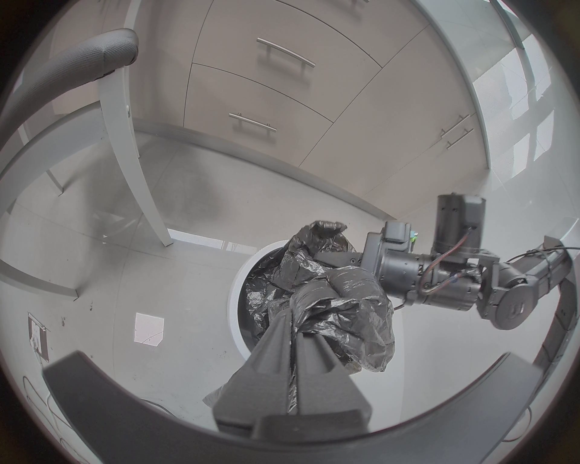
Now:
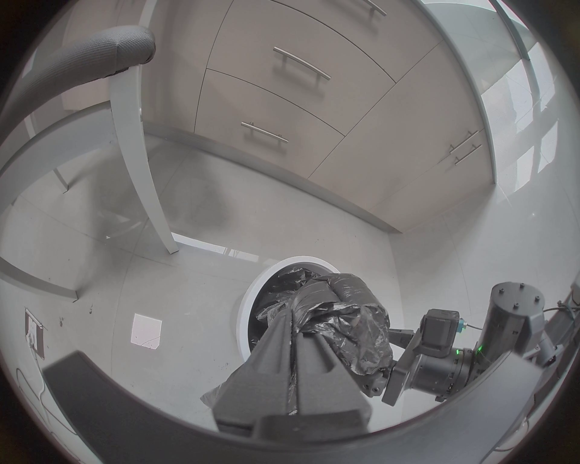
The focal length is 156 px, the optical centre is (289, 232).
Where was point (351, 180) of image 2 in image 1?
[342, 167]
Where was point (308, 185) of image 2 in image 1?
[299, 174]
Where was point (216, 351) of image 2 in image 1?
[214, 340]
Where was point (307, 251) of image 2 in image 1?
hidden
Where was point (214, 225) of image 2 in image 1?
[207, 216]
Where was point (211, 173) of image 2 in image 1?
[202, 166]
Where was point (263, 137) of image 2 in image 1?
[252, 128]
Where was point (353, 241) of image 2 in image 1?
[347, 228]
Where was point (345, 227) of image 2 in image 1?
[338, 214]
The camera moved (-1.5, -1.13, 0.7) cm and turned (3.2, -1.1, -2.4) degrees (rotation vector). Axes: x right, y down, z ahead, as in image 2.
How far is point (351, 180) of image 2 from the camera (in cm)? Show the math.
In image 1: (342, 167)
Lens distortion: small
Corrected for the turn = (342, 167) rotated by (-3.2, 1.1, 2.4) degrees = (347, 179)
Parallax in x = 347 - 351 = -4 px, too small to triangulate
Depth by eye ≈ 58.8 cm
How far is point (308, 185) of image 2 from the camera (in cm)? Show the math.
In image 1: (299, 174)
Lens distortion: small
Corrected for the turn = (299, 174) rotated by (-3.2, 1.1, 2.4) degrees = (304, 184)
Parallax in x = 304 - 308 = -4 px, too small to triangulate
Depth by eye ≈ 70.6 cm
